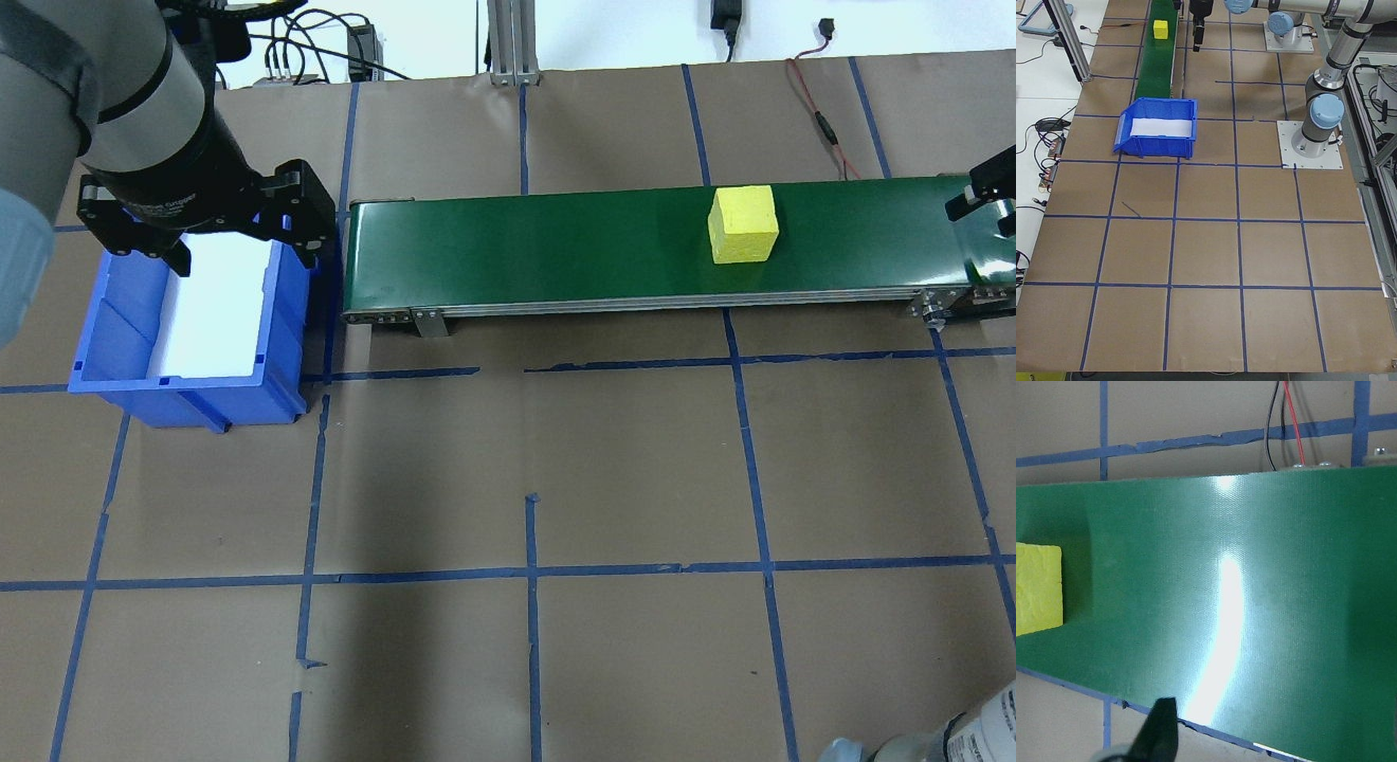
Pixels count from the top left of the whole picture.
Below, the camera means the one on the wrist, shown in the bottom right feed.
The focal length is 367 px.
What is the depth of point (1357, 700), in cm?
17.9
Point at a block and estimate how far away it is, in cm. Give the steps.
Position in the image: (1028, 589)
Opposite edges: (1032, 544), (1032, 632)
Size in pixels = 632 − 544 = 88 px
Physical size ≈ 6.2 cm
Distance = focal length × physical size / size in pixels = 367 × 6.2 / 88 = 25.9 cm
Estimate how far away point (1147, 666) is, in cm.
24.1
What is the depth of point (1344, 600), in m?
0.179
